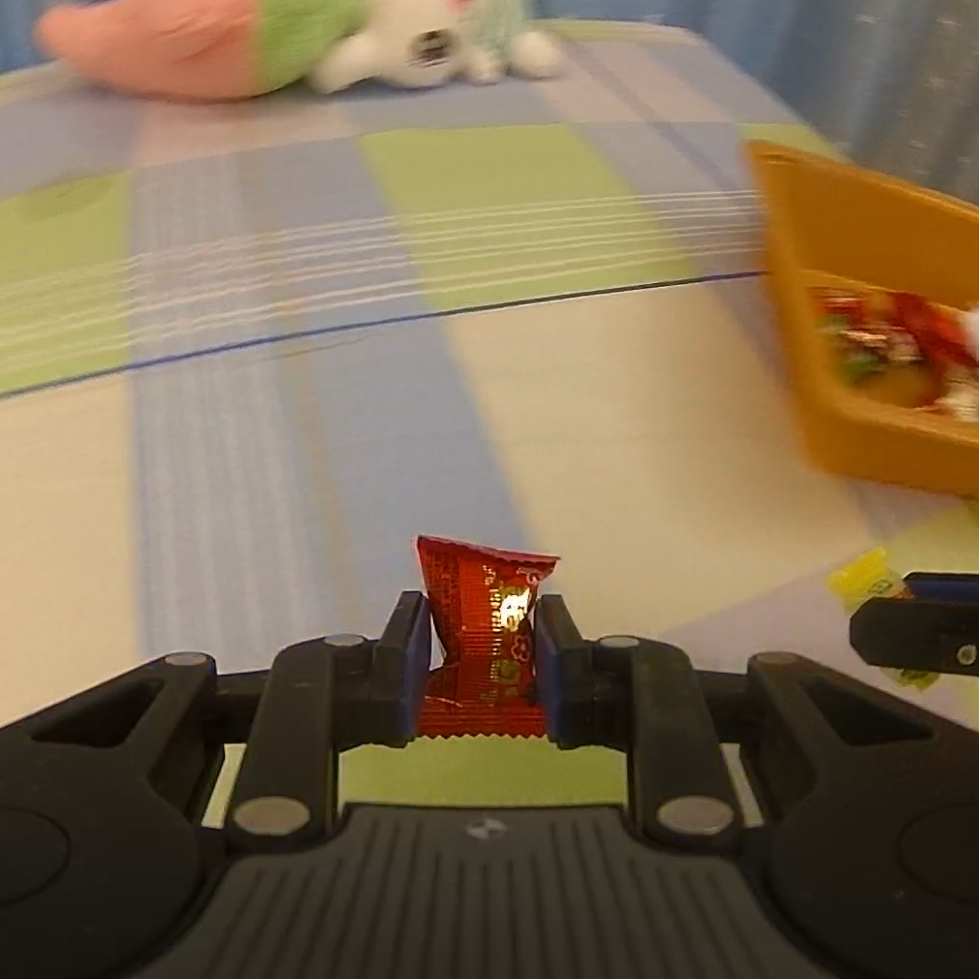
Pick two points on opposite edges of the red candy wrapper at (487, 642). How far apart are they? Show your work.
Real size ≈ 4.2 cm
Edge pixels: (487, 547), (487, 736)
Size in the image = 736 - 547 = 189 px
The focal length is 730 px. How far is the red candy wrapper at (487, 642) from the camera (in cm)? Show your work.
Depth = focal length * real size / size in the image = 730 * 4.2 / 189 = 16.2 cm
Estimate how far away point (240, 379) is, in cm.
30.2
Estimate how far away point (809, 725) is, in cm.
7.4
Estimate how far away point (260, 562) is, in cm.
25.0
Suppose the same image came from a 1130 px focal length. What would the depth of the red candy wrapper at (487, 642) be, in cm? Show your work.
Depth = focal length * real size / size in the image = 1130 * 4.2 / 189 = 25.1 cm
